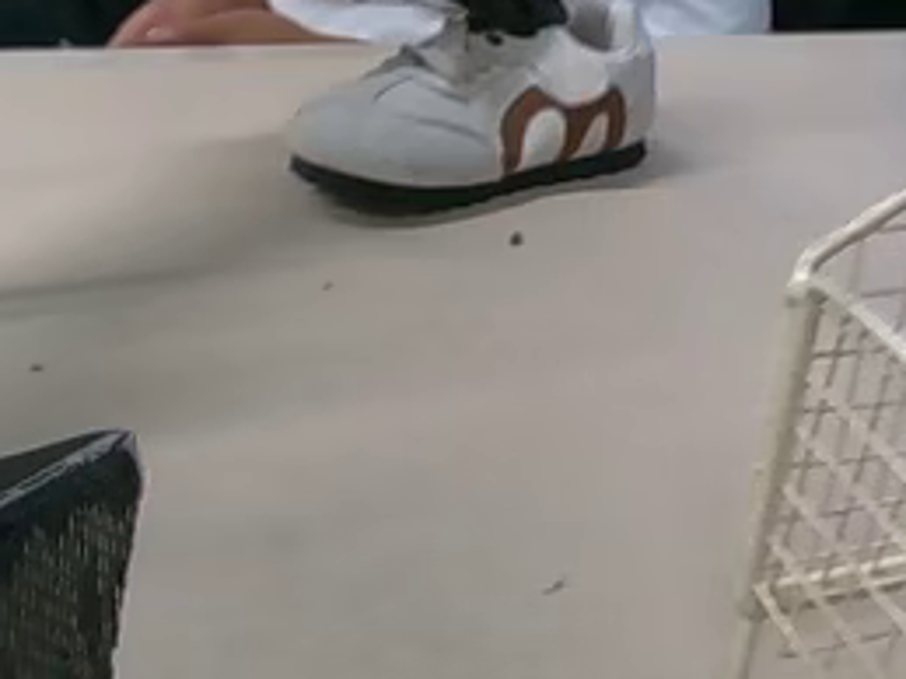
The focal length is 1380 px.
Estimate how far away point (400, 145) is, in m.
0.495
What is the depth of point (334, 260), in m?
0.464
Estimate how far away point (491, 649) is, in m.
0.302
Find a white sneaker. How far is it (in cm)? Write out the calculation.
Location: (466, 120)
Opposite edges: (291, 149), (651, 77)
Span in pixels = √((651 - 291)² + (149 - 77)²) = 367 px
Actual span ≈ 14.3 cm
Distance = focal length × actual span / span in pixels = 1380 × 14.3 / 367 = 53.8 cm
